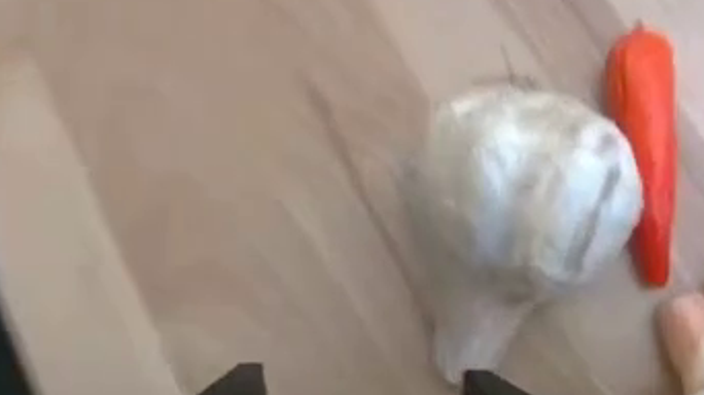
- A stop to keep the orange-red carrot located at (639, 75) from being shoved away by the gripper should go on which side of the orange-red carrot located at (639, 75), right or left, in the camera's view?
- right
- If the camera photo were rotated 180 degrees, which side of the orange-red carrot located at (639, 75) would the white garlic-like bulb located at (523, 182) appear on: left or right?
- right
- Treating the image as a 2D array with row 0 at the bottom, is the white garlic-like bulb located at (523, 182) in a higher-numbered row than the orange-red carrot located at (639, 75)?
- no
